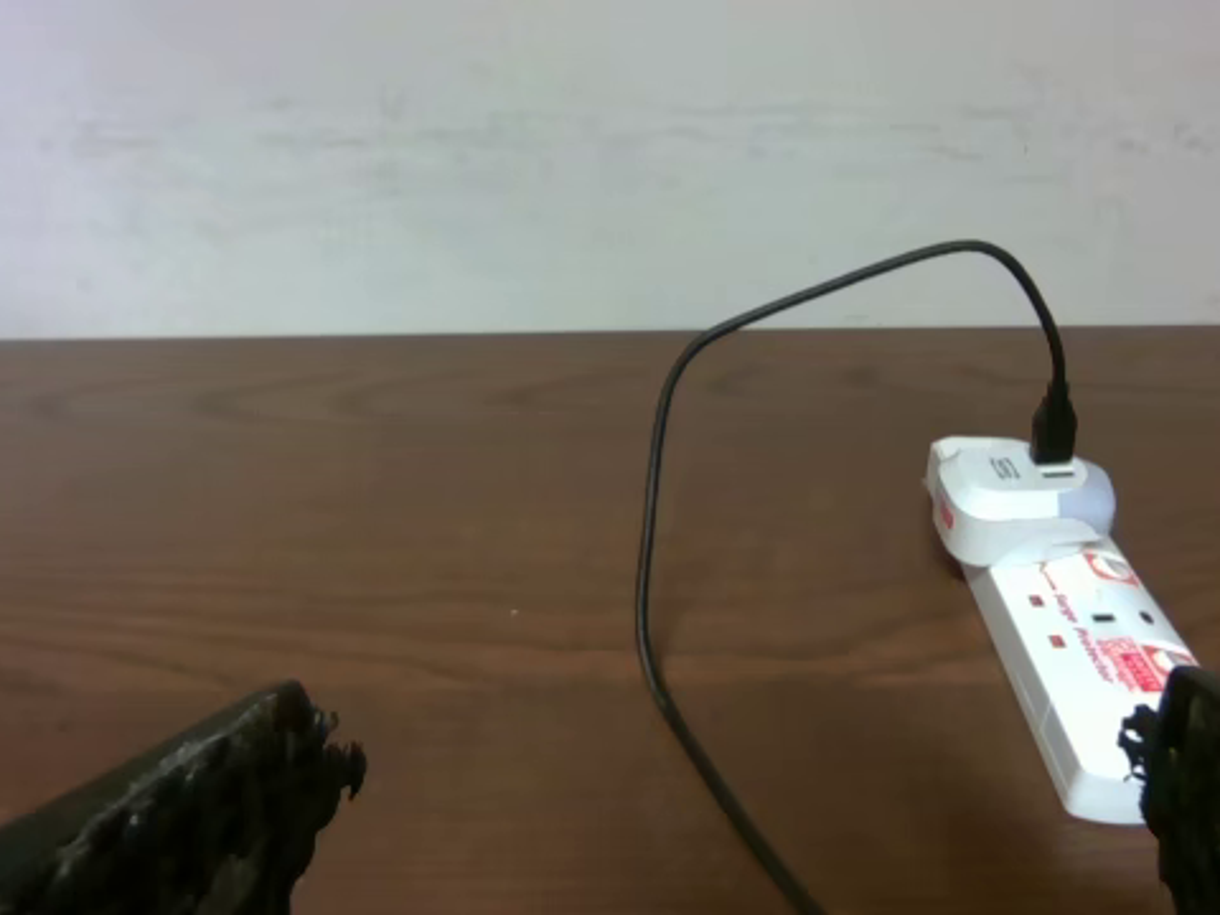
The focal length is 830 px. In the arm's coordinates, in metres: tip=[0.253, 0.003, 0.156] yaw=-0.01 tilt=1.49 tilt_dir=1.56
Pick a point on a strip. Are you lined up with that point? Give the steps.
Strip: pixel (1071, 623)
Going straight down, the gripper lands: below the picture
Error right in the picture ~ 0.128 m
Error up in the picture ~ 0.173 m
Picture right, in the arm's axes = (cos(yaw), sin(yaw)) = (cos(-0.01), sin(-0.01)) = (1.000, -0.010)
Picture up, in the arm's axes = (-sin(yaw), cos(yaw)) = (0.010, 1.000)
Move = error right * picture right + error up * picture up = 0.128 * (1.000, -0.010) + 0.173 * (0.010, 1.000) = (0.130, 0.172) m
Goal = tip + move = (0.253, 0.003) + (0.130, 0.172) = (0.383, 0.175) m
Distance to move = sqrt(0.130**2 + 0.172**2) = 0.216 m
Lined up (within 0.02 m)? 0.216 >= 0.02, so no
